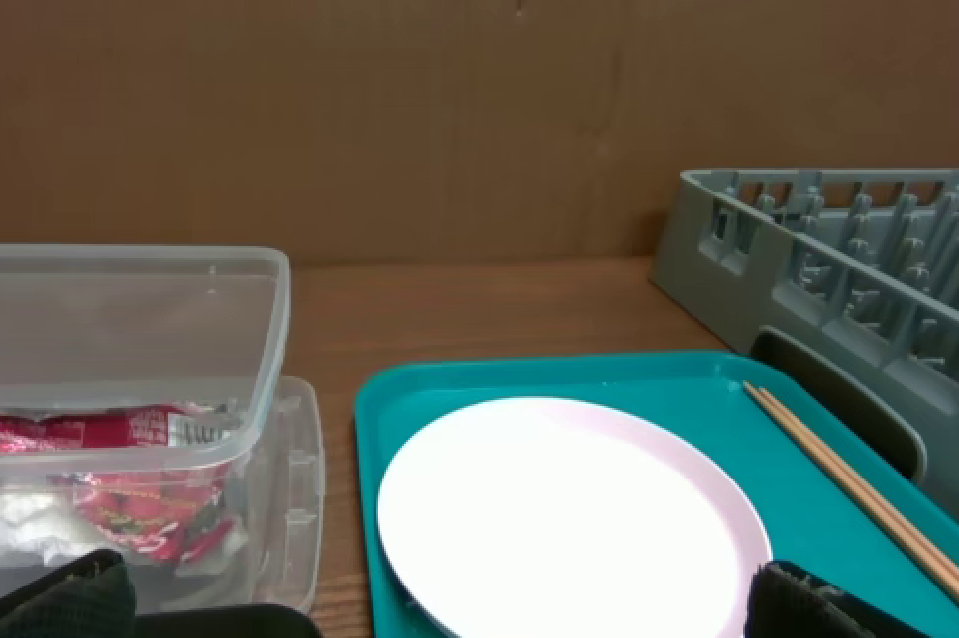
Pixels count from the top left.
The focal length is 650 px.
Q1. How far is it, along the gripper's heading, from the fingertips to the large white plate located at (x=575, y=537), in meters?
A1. Roughly 0.178 m.

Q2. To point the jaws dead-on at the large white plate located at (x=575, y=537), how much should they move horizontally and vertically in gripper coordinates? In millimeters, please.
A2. Right 65 mm, down 149 mm.

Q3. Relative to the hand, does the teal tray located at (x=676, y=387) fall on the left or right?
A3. Right.

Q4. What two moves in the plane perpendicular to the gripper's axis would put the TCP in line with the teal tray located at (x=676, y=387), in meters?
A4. Right 0.163 m, down 0.145 m.

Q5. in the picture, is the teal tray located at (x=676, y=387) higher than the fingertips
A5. Yes.

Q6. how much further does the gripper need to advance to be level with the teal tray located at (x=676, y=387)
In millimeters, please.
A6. Roughly 328 mm.

